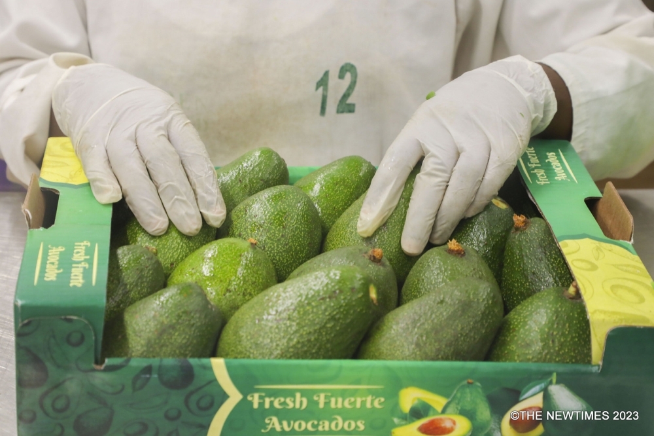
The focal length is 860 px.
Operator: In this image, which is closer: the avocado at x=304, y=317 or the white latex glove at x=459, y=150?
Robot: Should be the avocado.
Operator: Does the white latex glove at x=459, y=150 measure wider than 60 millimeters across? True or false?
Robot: True.
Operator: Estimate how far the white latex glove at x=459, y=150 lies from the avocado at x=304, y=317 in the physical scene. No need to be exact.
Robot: Approximately 23 centimeters.
